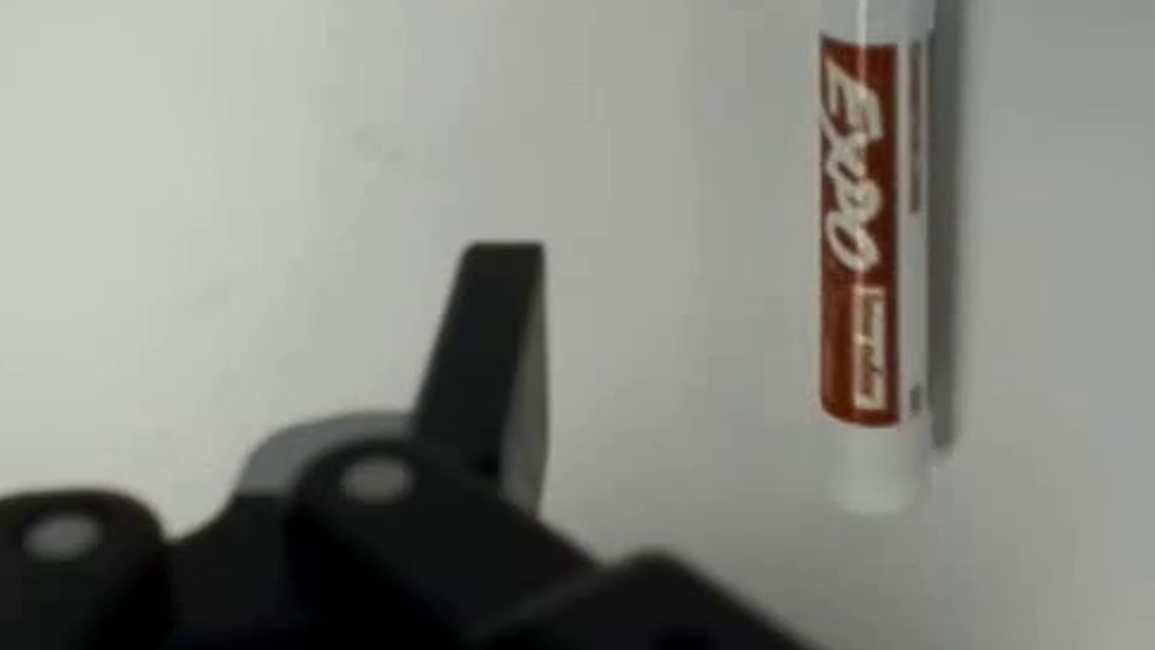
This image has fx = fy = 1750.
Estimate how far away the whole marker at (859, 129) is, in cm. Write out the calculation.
Actual size ≈ 1.8 cm
Endpoints: (815, 129), (932, 129)
Size in the image = 932 − 815 = 117 px
Distance = focal length × actual size ÷ size in the image = 1750 × 1.8 ÷ 117 = 26.9 cm
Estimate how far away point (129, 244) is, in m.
0.296
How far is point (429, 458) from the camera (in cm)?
11.8
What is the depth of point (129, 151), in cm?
28.9
